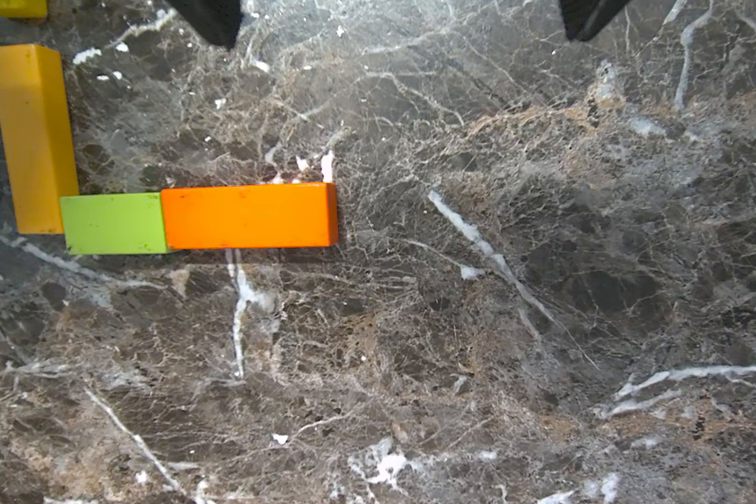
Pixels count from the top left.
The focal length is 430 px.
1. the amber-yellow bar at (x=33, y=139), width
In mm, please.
34 mm
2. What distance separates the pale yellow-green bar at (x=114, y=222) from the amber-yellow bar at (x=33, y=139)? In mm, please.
59 mm
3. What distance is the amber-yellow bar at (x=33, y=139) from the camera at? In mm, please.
223 mm
